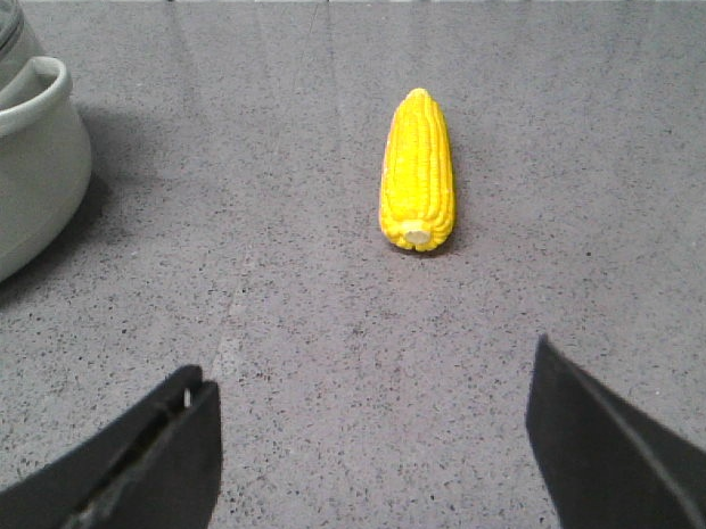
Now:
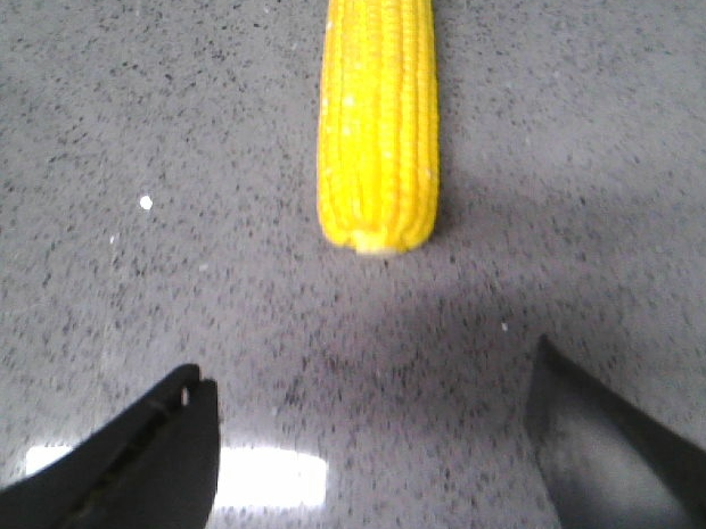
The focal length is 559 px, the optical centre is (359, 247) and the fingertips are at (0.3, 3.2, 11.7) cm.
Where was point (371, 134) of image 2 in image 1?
[413, 171]
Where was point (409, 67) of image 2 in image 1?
[434, 149]
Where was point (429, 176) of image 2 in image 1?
[447, 192]
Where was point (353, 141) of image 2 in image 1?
[402, 174]
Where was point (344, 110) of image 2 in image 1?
[397, 164]
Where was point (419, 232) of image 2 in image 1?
[443, 223]
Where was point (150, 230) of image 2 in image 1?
[271, 245]
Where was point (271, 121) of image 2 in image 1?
[350, 197]
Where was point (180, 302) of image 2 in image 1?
[286, 279]
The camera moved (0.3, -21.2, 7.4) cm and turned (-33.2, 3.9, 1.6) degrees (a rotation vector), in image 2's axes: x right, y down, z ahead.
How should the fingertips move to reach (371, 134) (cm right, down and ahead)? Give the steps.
In image 1: (413, 171)
Lens distortion: small
With the camera's turn undone = (413, 171) rotated by (33.2, -3.9, -1.6) degrees = (376, -238)
Disparity in y = -238 − 134 = -372 px
Pixels from centre = -238 − 247 = -485 px
Depth = (focal length × move down − pixels from centre × move ahead) / disparity = (559 × (-21.2) − (-485) × 7.4) / (-372) = (-11850.8 − (-3589)) / (-372) = -8261.8 / (-372) = 22.2 cm
Right of the camera = (x − centre x) × depth / focal length = (371 − 359) × 22.2 / 559 = 0.5 cm
Down from the camera = (y − centre y) × depth / focal length = (134 − 247) × 22.2 / 559 = -4.5 cm
Offset = (right, down, depth) − fingertips = (0.5, -4.5, 22.2) − (0.3, 3.2, 11.7) = (0.2, -7.7, 10.5) cm
Between the fingers? no
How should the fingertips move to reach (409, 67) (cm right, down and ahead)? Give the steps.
In image 1: (434, 149)
Lens distortion: small
With the camera's turn undone = (434, 149) rotated by (33.2, -3.9, -1.6) degrees = (404, -277)
Disparity in y = -277 − 67 = -344 px
Pixels from centre = -277 − 247 = -524 px
Depth = (focal length × move down − pixels from centre × move ahead) / disparity = (559 × (-21.2) − (-524) × 7.4) / (-344) = (-11850.8 − (-3877.6)) / (-344) = -7973.2 / (-344) = 23.2 cm
Right of the camera = (x − centre x) × depth / focal length = (409 − 359) × 23.2 / 559 = 2.1 cm
Down from the camera = (y − centre y) × depth / focal length = (67 − 247) × 23.2 / 559 = -7.5 cm
Offset = (right, down, depth) − fingertips = (2.1, -7.5, 23.2) − (0.3, 3.2, 11.7) = (1.8, -10.7, 11.5) cm
Between the fingers? no
